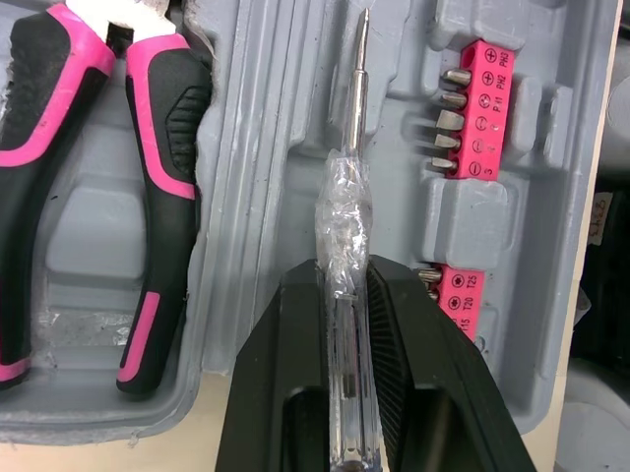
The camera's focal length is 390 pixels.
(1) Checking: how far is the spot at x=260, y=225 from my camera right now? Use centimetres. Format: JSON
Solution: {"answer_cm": 11.8}
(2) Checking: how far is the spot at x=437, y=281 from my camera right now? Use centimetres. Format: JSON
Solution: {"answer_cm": 13.4}
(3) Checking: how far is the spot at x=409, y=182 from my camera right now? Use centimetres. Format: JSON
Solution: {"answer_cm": 13.4}
